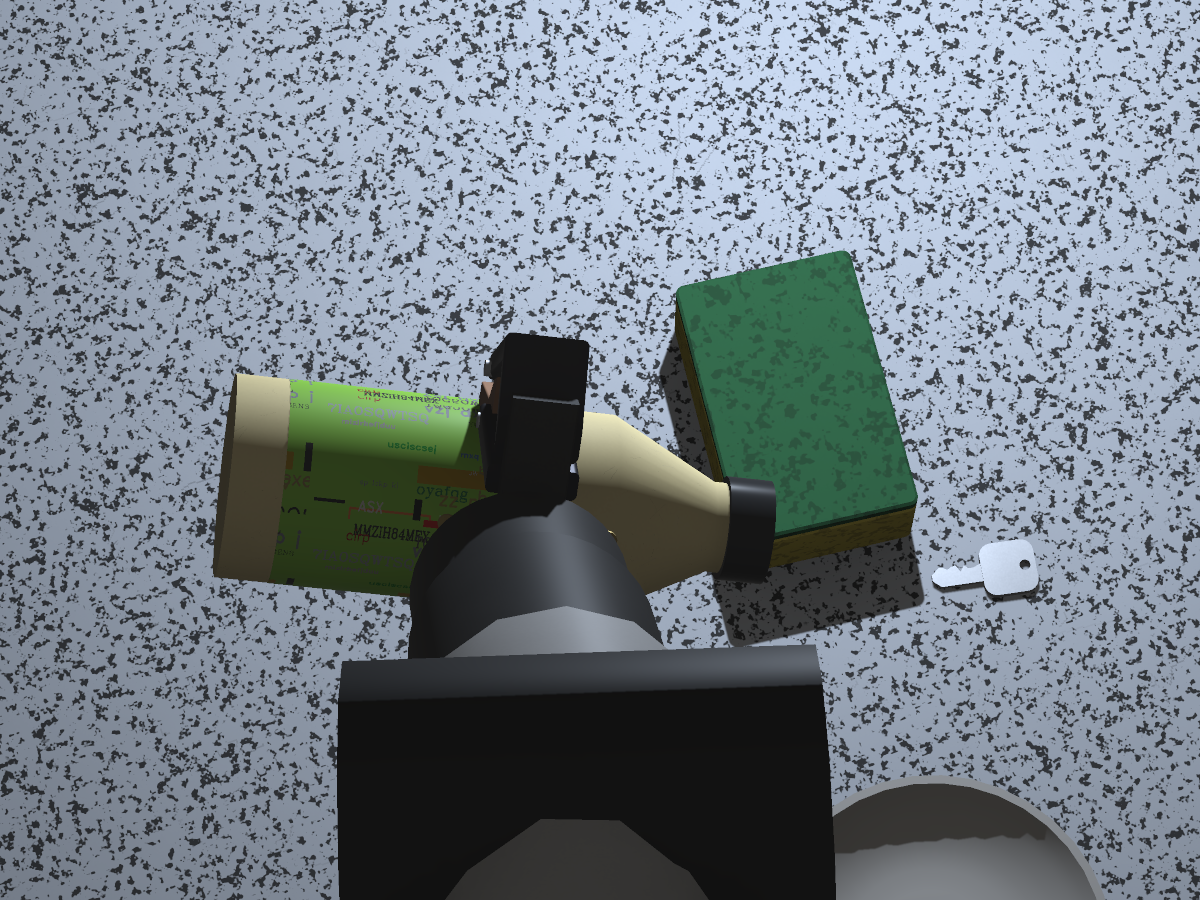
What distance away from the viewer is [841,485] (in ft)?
4.962

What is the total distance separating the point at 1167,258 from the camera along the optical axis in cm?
158.5

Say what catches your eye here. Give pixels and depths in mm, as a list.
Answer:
- key [995,570]: 1540 mm

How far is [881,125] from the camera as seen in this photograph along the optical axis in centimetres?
160.4

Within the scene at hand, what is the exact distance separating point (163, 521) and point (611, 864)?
69.5 cm

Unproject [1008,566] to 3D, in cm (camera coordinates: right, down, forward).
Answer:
(15.1, 4.3, 154.0)

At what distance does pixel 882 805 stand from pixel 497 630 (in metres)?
0.530

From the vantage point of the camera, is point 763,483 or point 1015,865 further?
point 1015,865

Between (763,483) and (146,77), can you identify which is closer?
(763,483)

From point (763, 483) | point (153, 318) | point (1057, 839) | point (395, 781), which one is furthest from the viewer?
point (153, 318)

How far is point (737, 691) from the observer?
91.0 cm

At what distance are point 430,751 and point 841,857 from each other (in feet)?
2.011

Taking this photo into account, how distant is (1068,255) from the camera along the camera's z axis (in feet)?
5.201

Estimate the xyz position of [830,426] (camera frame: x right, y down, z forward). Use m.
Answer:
(0.084, -0.009, 1.520)

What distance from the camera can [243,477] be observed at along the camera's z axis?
45.23 inches

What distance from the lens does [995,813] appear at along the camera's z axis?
1.493 meters

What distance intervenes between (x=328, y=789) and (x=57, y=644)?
0.378 feet

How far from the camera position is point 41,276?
5.197ft
